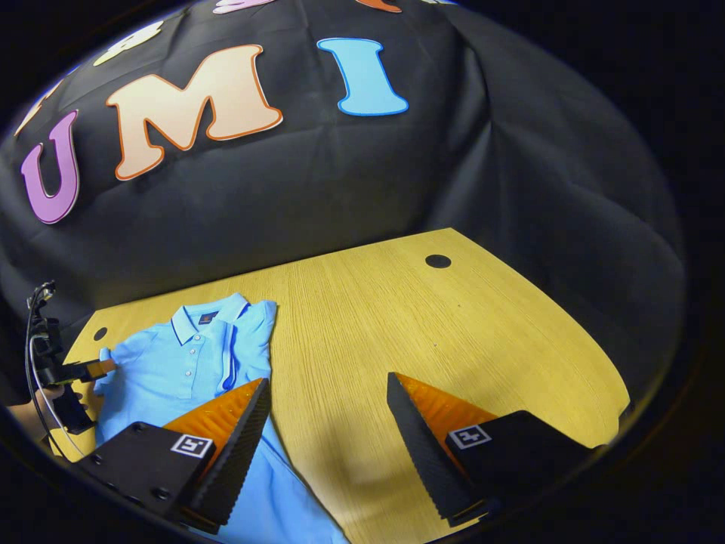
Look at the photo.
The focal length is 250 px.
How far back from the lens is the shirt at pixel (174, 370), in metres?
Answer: About 0.255 metres.
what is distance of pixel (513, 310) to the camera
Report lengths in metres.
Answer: About 0.339 metres.
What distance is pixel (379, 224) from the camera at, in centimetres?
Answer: About 57.6 centimetres.
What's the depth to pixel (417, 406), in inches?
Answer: About 4.0 inches.
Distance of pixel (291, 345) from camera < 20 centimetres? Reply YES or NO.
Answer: NO.
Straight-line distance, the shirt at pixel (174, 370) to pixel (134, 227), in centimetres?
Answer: About 35.7 centimetres.
